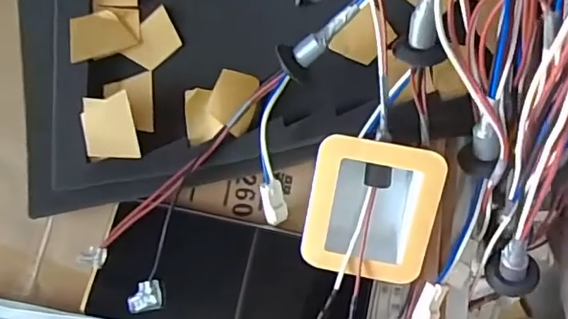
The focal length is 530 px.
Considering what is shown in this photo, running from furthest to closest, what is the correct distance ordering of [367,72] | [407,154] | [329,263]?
[367,72]
[329,263]
[407,154]

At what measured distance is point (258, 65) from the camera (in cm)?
35.1

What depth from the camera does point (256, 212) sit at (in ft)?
1.090

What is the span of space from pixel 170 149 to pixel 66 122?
0.239 ft

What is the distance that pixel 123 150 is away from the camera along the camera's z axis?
325mm

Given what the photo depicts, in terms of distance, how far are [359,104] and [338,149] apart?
1.99 inches

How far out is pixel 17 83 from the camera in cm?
36.7

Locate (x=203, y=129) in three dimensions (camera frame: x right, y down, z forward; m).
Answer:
(-0.050, -0.019, 0.334)

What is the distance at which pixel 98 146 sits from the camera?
32.7 centimetres

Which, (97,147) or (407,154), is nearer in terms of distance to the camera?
(407,154)

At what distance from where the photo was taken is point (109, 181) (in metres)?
0.326

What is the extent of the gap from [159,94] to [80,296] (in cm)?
13.5

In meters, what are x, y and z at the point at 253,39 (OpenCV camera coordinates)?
(-0.020, -0.080, 0.355)

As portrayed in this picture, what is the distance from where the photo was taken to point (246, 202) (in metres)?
0.334

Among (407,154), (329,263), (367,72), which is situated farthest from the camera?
(367,72)

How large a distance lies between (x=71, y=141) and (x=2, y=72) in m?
0.086

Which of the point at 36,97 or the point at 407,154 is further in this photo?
the point at 36,97

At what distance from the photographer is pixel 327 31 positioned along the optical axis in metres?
0.296

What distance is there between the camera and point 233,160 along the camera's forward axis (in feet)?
1.063

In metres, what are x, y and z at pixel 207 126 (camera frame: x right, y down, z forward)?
(-0.048, -0.020, 0.332)

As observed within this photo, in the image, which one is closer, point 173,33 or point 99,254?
point 99,254

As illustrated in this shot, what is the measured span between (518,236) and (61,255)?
265mm
